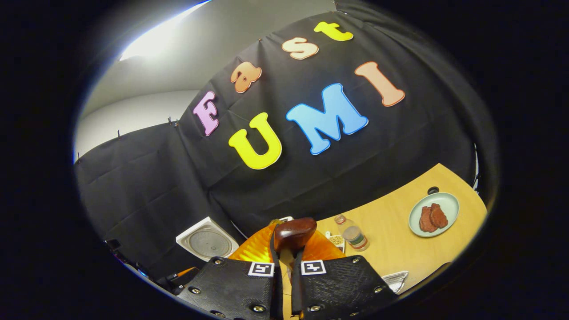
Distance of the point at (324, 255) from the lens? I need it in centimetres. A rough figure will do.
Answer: 8 centimetres
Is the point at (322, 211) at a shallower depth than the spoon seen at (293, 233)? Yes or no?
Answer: no
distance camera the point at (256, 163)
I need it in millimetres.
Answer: 797 millimetres
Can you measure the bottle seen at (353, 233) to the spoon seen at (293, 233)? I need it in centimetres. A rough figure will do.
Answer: 33 centimetres
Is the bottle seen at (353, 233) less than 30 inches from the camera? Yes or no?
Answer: yes
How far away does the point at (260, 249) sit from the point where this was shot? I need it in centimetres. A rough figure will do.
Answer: 9 centimetres
